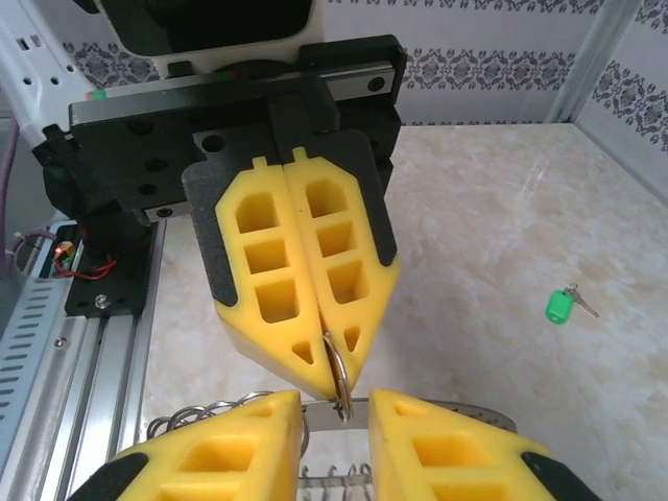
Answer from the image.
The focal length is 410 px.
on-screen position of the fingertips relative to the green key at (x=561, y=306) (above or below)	below
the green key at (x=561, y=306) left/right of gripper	right
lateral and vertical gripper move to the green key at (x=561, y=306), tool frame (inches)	right by 9.8 / down by 6.8
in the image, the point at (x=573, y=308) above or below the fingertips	above
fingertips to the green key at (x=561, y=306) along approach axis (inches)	12.1
